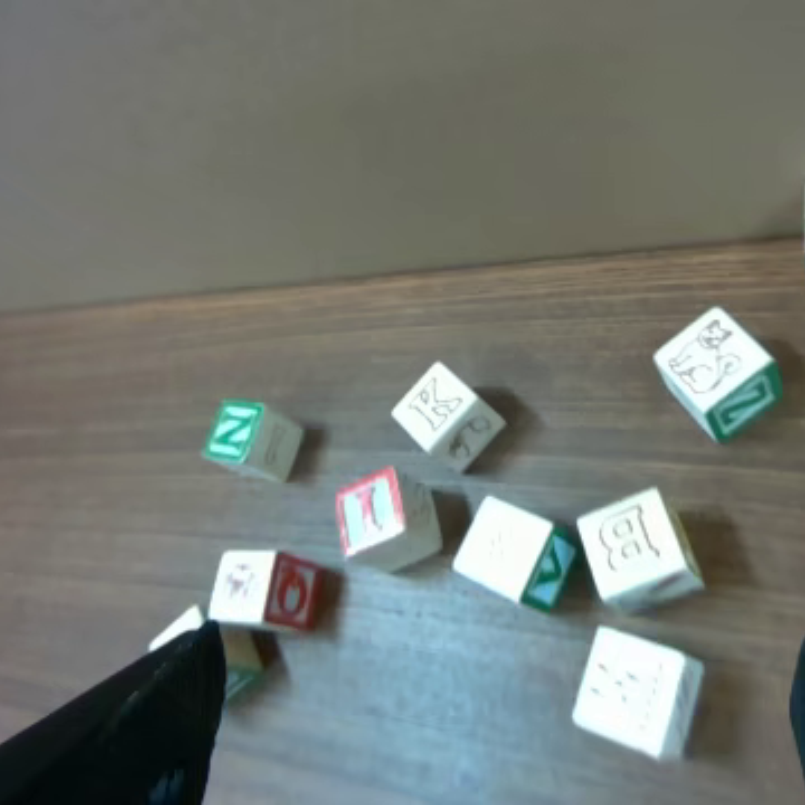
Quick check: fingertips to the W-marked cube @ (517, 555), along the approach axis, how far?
136 mm
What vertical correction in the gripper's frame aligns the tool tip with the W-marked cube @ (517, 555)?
down 83 mm
